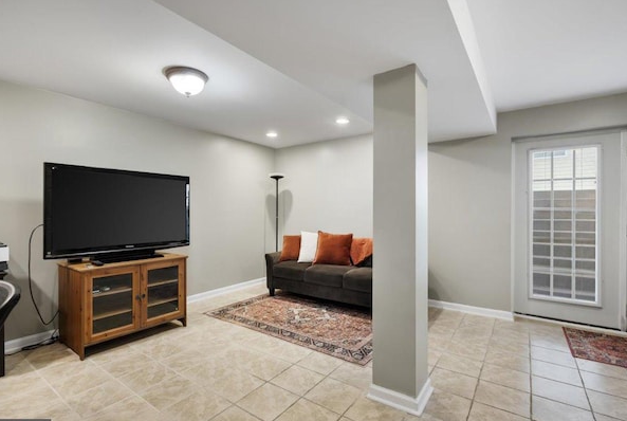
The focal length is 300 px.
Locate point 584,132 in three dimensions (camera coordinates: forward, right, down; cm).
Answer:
(329, 293, -84)

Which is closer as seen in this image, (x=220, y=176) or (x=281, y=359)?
(x=281, y=359)

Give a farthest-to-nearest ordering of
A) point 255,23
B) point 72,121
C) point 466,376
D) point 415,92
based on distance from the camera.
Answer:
point 72,121, point 466,376, point 415,92, point 255,23

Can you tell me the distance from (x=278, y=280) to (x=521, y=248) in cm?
318

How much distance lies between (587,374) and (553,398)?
0.57m

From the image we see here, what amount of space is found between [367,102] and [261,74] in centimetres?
95

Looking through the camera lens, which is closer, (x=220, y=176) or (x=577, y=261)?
(x=577, y=261)

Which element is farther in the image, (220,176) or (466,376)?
(220,176)

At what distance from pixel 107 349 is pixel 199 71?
263 cm

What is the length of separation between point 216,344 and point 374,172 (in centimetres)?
220

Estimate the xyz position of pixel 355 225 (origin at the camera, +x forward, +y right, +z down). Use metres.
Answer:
(4.75, 0.66, 0.24)

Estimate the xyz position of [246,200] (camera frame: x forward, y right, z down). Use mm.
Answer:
(5100, -1110, -165)

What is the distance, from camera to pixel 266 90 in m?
3.01

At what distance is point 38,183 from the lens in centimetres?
299

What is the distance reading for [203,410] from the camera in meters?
1.93

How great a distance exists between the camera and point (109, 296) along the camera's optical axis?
2.84 metres

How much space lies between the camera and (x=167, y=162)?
401 cm

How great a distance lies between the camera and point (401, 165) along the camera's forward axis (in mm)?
1954

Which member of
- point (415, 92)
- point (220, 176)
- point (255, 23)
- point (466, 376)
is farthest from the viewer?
point (220, 176)

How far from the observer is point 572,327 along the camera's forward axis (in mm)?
3273

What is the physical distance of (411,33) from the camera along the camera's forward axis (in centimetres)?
160

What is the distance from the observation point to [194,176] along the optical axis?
4.31 m

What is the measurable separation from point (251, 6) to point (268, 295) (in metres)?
3.85
